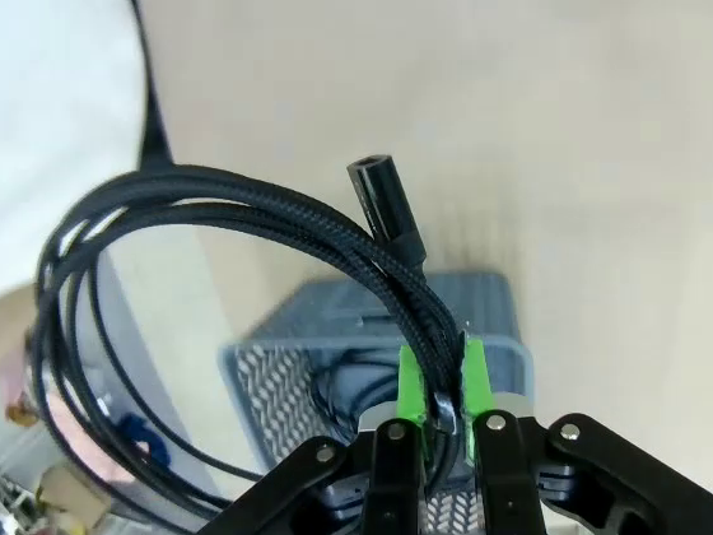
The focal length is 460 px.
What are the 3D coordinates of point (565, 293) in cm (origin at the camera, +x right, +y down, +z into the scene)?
(17.9, 2.2, 36.8)

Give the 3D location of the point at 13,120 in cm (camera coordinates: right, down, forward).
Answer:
(-26.5, -11.3, 27.3)

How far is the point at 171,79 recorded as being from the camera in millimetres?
381

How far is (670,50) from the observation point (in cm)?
26.4

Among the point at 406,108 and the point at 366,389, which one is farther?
the point at 366,389

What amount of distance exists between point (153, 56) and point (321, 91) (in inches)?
6.85

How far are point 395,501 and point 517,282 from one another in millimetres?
320

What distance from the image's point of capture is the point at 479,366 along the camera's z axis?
13.1 cm

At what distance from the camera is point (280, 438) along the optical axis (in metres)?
0.40

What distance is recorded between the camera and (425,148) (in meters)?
0.35

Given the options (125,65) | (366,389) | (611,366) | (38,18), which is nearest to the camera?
(38,18)

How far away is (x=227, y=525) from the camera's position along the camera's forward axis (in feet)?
0.27

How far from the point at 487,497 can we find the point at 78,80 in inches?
15.74

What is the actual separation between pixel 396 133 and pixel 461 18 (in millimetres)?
104

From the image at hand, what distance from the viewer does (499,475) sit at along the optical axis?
86 mm

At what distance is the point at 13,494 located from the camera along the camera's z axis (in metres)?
2.37

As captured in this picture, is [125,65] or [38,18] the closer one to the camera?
[38,18]

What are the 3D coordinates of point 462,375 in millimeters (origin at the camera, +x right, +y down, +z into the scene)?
(31, 31, 130)

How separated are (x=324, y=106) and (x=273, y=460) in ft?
1.00

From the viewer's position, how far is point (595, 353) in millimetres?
382

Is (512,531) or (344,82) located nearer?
(512,531)

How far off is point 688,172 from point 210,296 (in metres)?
0.47

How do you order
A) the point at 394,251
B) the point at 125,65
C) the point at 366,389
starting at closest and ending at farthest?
the point at 394,251 < the point at 125,65 < the point at 366,389
